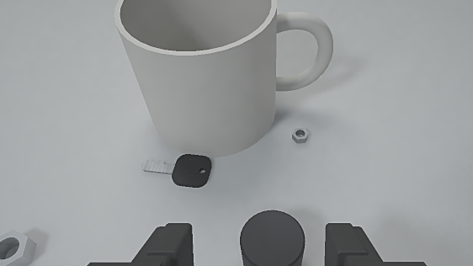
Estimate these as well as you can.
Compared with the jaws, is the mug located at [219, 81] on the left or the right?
left

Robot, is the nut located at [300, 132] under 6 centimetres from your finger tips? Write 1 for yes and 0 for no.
0

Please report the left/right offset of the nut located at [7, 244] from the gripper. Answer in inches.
left 5.6 inches

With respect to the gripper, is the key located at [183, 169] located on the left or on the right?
left

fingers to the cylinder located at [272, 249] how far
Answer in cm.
3.3 centimetres

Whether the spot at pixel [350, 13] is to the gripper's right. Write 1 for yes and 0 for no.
1

